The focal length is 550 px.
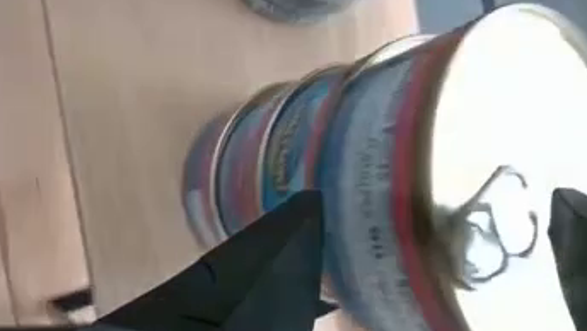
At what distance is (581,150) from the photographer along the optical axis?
0.419 ft

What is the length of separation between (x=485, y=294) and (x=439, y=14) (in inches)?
67.99

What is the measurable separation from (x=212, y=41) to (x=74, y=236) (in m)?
0.175

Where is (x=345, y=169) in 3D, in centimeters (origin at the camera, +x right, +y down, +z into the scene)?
(1.2, 0.1, 12.9)

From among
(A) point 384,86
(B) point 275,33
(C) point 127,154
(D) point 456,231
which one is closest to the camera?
(D) point 456,231

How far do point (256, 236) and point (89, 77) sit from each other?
176 mm

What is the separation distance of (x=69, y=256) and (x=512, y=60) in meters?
0.319

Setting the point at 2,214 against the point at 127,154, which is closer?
the point at 127,154

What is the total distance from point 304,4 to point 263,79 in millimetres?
42

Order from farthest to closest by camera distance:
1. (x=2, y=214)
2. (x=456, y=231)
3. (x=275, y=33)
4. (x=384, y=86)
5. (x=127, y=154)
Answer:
(x=2, y=214)
(x=275, y=33)
(x=127, y=154)
(x=384, y=86)
(x=456, y=231)

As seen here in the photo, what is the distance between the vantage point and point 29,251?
14.15 inches

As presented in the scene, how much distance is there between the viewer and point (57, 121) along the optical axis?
368mm

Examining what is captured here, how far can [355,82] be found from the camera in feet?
0.467

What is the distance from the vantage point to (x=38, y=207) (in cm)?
36.2

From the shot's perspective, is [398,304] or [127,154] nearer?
[398,304]

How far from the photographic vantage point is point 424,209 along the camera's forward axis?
10.7 cm

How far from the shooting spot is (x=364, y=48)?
30.2 cm

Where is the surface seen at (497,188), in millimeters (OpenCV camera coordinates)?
(43, 5, 113)

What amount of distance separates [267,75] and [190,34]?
0.133 ft

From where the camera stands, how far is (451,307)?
0.345 ft

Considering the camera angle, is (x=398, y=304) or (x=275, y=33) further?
(x=275, y=33)

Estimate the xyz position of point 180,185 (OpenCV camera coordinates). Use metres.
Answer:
(-0.047, 0.008, 0.252)

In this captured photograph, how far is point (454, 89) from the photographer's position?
110mm
